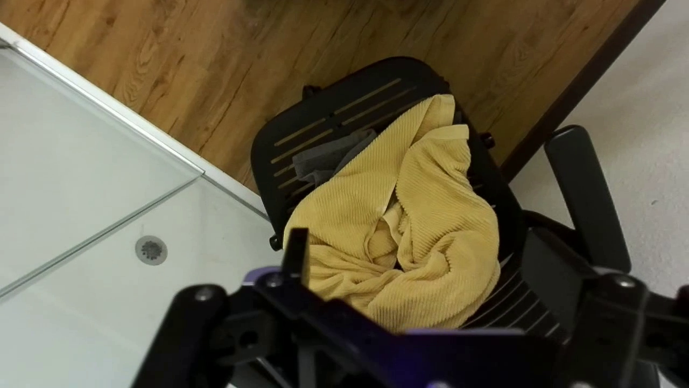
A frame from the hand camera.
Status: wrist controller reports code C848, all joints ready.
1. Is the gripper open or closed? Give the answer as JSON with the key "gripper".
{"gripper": "open"}
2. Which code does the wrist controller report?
C848
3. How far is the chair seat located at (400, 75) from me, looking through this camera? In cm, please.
72.1
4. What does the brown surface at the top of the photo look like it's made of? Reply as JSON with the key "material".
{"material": "wood or wood-effect planks"}
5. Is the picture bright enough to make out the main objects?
Yes, it's bright enough.
